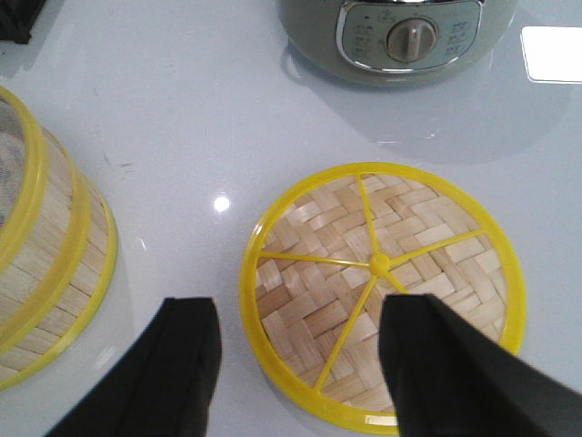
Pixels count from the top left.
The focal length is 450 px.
Which is further into the scene, the spot at pixel 18,421 or the spot at pixel 426,120? -> The spot at pixel 426,120.
What's the camera depth reading for the spot at pixel 255,24? Use centimetres. -> 53 cm.
Looking at this photo, what's the depth of the spot at pixel 423,192? Use centimetres. -> 39 cm.
